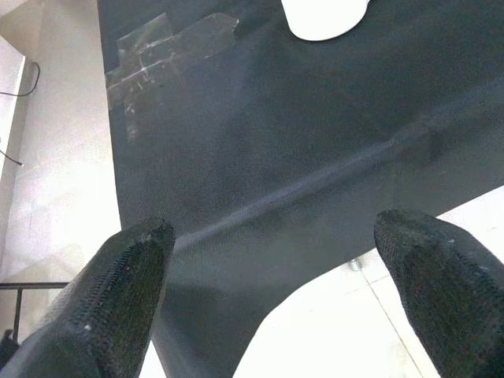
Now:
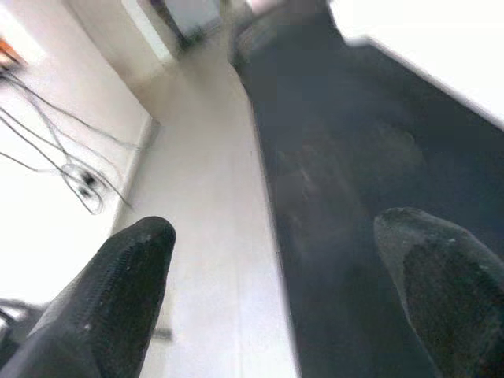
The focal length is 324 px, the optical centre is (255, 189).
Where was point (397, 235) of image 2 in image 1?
on the gripper
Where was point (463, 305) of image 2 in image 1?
on the gripper
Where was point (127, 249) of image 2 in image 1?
on the gripper
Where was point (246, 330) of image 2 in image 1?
hidden
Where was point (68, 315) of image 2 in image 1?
on the gripper
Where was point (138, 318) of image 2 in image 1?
on the gripper
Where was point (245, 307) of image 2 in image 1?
hidden
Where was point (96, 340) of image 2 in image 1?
on the gripper
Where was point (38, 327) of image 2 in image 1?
on the gripper
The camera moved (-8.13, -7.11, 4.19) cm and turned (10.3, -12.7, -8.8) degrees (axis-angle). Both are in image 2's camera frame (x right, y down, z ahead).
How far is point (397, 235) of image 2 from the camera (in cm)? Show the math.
In image 1: it moves with the camera, so can't triangulate
Estimated depth ~ 8.5 cm
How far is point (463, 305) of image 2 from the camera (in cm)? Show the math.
In image 1: it moves with the camera, so can't triangulate
Estimated depth ~ 6.5 cm
